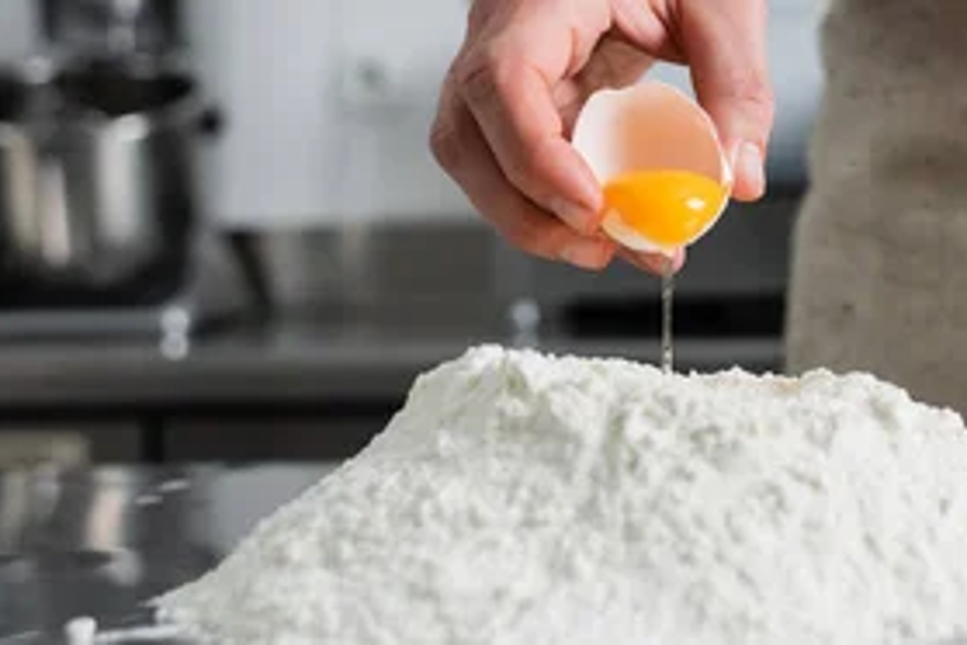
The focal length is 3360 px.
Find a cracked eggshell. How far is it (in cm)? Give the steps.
Pixel: (646, 143)
Edge pixels: (580, 109), (726, 188)
Span in the image = √((726 - 580)² + (188 - 109)²) = 166 px
Physical span ≈ 5.3 cm
Distance from the camera = focal length × physical span / span in the image = 3360 × 5.3 / 166 = 107.3 cm
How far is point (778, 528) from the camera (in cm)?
94.7
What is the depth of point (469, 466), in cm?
97.9
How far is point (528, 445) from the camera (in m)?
0.983
